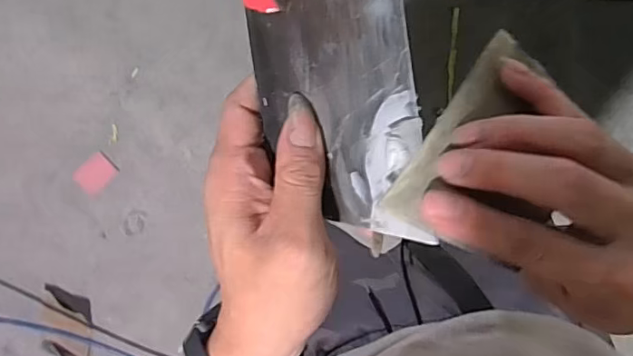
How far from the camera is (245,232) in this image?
231mm

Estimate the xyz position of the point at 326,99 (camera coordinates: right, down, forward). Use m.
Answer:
(0.004, -0.038, 0.253)

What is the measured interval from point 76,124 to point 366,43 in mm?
1267

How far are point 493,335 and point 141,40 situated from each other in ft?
3.794

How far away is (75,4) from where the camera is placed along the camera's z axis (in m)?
1.262

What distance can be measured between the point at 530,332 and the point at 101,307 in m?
1.209

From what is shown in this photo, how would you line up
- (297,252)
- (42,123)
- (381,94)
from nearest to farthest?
(297,252)
(381,94)
(42,123)

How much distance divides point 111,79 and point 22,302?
676mm

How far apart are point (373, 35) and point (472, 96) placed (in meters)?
0.056

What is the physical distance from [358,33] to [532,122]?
0.086 metres

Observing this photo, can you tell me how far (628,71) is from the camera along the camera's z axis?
1274 millimetres

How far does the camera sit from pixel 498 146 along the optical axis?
235 millimetres

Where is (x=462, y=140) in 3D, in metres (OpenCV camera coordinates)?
(0.066, -0.018, 0.244)

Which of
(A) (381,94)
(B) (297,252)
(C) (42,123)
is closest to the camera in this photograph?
(B) (297,252)

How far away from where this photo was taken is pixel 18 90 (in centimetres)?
130.8

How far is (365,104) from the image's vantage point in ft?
0.815

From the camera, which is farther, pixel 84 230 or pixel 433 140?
pixel 84 230

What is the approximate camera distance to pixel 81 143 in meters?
1.338

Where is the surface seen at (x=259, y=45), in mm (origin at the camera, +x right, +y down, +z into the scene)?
(-28, -65, 256)

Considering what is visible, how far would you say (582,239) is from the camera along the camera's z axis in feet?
0.769

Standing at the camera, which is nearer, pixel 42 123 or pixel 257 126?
pixel 257 126

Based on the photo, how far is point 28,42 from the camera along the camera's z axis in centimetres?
127.9

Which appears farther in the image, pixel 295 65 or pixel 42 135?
pixel 42 135
